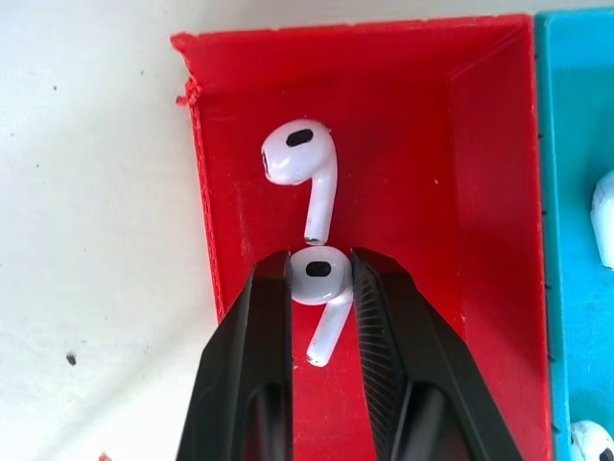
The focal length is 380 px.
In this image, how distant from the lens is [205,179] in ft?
0.37

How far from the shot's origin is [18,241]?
0.381 feet

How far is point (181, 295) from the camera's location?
120 mm

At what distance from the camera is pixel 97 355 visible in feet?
0.40

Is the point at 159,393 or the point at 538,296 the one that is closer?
the point at 538,296

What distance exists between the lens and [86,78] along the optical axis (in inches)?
4.38

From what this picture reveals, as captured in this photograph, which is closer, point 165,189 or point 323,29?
point 323,29

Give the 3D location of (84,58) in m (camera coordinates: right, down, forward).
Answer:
(-0.064, -0.051, 0.110)

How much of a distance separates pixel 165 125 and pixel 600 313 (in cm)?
15.4

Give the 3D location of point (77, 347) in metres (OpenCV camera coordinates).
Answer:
(-0.073, 0.039, 0.121)

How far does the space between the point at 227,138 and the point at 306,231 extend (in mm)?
35

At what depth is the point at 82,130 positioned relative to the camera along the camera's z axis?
0.371 ft

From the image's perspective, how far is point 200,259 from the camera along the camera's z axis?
0.12 m

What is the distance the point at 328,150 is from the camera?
98mm

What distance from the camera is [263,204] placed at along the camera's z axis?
0.11 metres

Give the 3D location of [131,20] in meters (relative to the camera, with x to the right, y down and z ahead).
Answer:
(-0.050, -0.061, 0.109)

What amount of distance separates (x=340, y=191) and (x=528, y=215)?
4.9 cm

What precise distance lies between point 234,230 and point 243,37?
56mm

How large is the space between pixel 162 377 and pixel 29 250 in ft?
0.19

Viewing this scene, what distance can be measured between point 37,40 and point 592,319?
7.71 inches
